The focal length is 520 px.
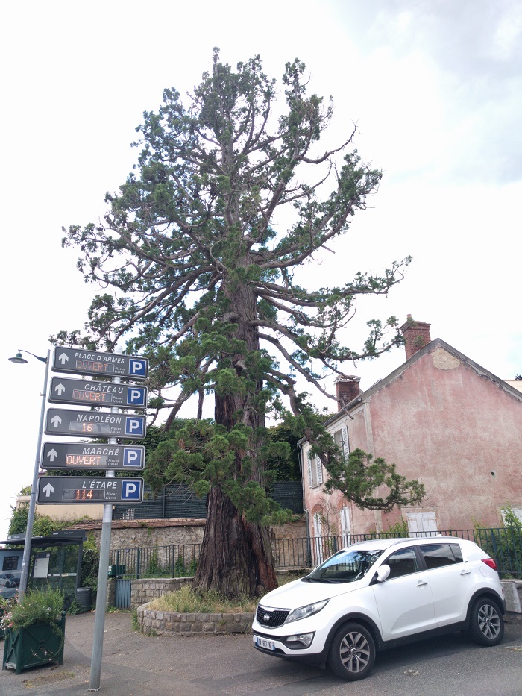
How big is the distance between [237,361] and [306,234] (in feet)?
13.6

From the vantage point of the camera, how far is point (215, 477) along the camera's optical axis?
31.3 feet

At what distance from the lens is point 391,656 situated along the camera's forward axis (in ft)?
24.6

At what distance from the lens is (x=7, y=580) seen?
660 inches

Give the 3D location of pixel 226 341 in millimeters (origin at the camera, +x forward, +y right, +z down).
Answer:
(11070, -732, -142)

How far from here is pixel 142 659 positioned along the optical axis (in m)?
8.82

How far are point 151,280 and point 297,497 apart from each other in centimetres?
1661

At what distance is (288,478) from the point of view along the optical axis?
28547mm

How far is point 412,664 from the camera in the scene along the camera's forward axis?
23.1ft

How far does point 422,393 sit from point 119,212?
1228 cm

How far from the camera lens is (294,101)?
15336 mm

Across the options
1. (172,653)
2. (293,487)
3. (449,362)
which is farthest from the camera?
(293,487)

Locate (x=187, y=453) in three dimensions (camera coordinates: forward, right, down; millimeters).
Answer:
(9398, -1316, 1898)

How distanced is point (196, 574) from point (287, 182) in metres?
10.3

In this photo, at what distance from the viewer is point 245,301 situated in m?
14.3

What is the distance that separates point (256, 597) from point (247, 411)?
400cm

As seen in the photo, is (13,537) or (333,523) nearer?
(13,537)

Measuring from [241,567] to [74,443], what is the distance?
19.4ft

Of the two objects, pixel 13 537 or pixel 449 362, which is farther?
pixel 449 362

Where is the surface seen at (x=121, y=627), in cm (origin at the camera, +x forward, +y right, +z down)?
(1262, -335, 673)

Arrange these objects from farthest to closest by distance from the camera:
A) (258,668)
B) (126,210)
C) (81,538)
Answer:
(81,538) > (126,210) > (258,668)

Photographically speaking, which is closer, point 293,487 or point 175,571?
point 175,571

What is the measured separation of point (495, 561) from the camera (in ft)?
33.4
